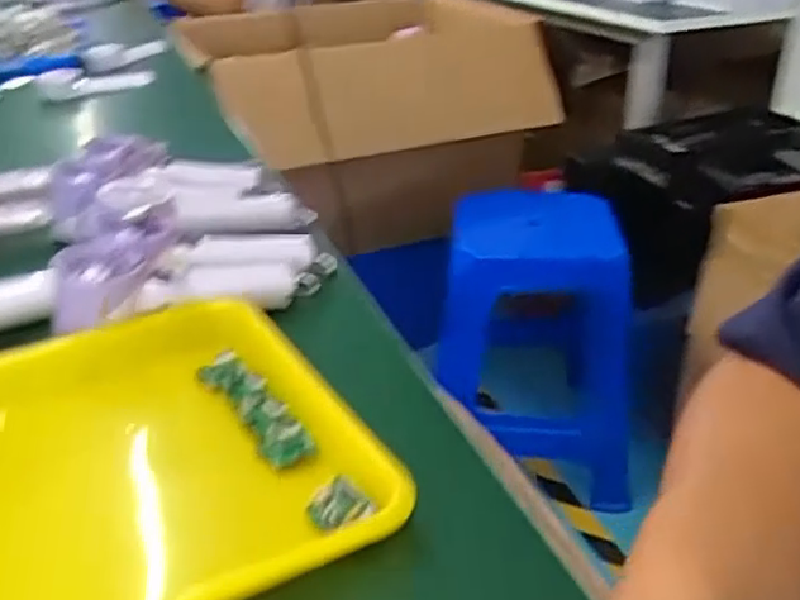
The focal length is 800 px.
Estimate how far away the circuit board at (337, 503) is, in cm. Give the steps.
Opposite edges: (314, 527), (361, 490)
True size ~ 3.2 cm
Size in the image = sqrt((361 - 314)**2 + (527 - 490)**2) = 60 px
Depth = focal length * true size / size in the image = 800 * 3.2 / 60 = 42.7 cm
